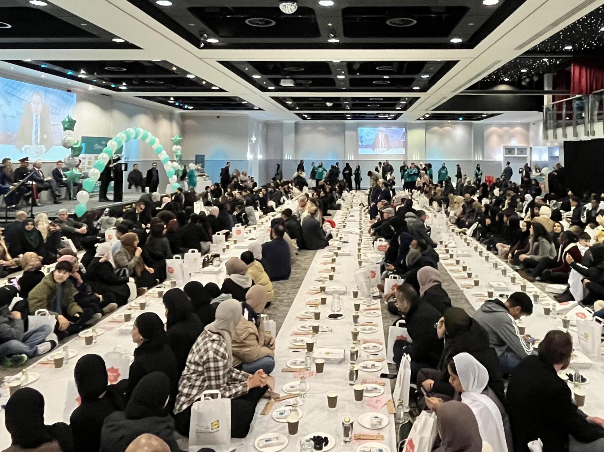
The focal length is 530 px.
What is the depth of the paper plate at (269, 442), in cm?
332.8
